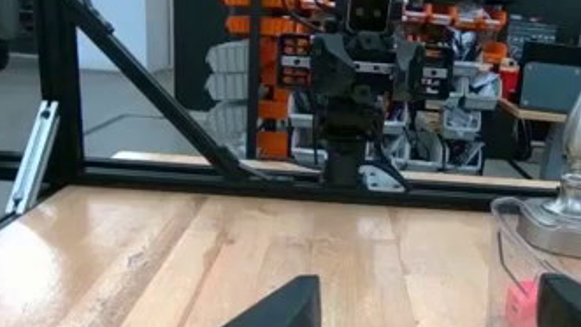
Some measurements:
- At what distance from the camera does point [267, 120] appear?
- 2.87 meters.
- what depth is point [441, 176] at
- 0.84 meters.
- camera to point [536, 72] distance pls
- 2.16 meters.
